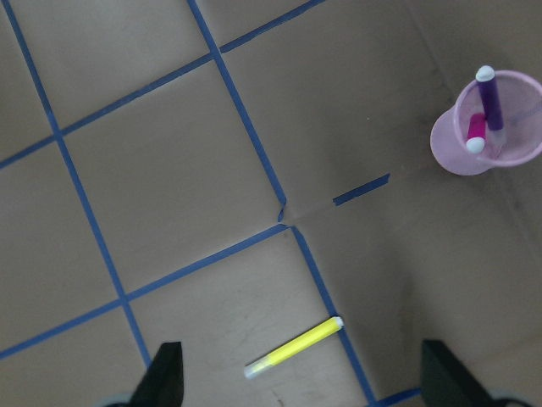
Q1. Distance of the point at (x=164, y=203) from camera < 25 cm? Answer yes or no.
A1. No

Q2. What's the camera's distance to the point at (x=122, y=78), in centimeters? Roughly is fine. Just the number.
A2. 52

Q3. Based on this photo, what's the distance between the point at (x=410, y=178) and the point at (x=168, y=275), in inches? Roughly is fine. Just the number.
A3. 13

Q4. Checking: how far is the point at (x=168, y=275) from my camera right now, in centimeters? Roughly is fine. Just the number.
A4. 50

